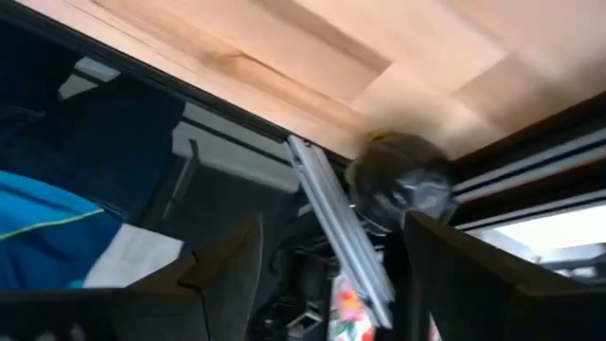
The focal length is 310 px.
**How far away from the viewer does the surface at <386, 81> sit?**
16.7 centimetres

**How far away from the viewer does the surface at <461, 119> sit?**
17.8 centimetres

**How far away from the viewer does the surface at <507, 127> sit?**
17.6 centimetres

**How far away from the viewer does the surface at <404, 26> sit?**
13.8 centimetres

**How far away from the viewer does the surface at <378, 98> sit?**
17.9 centimetres

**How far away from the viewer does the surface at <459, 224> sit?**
26.0 centimetres

